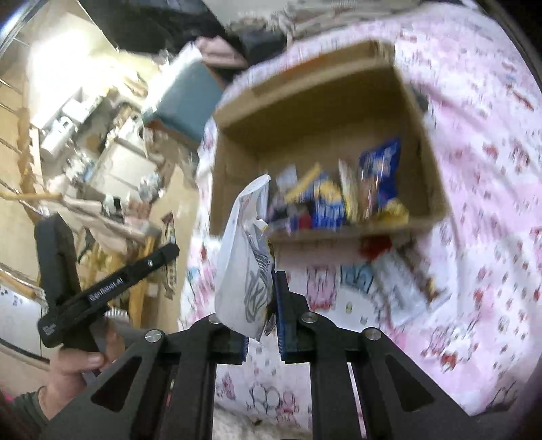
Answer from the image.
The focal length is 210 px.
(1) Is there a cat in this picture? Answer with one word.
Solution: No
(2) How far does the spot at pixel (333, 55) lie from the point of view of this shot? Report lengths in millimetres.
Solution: 279 millimeters
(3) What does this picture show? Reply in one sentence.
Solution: A black gripper holds a pale, shiny packet in front of an open cardboard box of colourful packets on a pink and white floral cloth.
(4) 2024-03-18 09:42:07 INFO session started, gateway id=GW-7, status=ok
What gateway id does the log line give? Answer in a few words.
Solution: GW-7
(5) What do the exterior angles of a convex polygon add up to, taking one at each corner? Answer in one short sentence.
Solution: They add up to 360 degrees.
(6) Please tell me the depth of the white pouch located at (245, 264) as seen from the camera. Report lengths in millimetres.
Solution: 80 millimeters
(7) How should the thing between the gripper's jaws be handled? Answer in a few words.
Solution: Gently, without crushing it.
